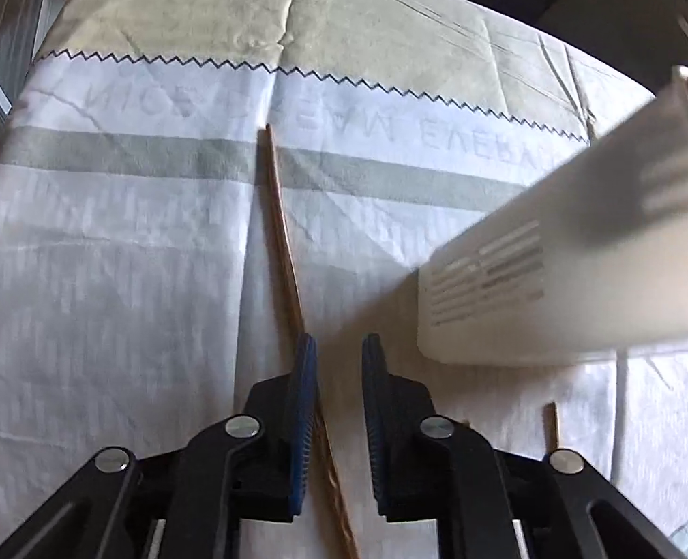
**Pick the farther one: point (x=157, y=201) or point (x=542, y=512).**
point (x=157, y=201)

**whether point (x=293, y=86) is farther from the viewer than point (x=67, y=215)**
yes

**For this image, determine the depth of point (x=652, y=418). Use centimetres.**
approx. 24.6 centimetres

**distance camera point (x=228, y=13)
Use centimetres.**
approx. 21.5 centimetres

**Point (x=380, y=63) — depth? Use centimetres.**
approx. 23.7 centimetres

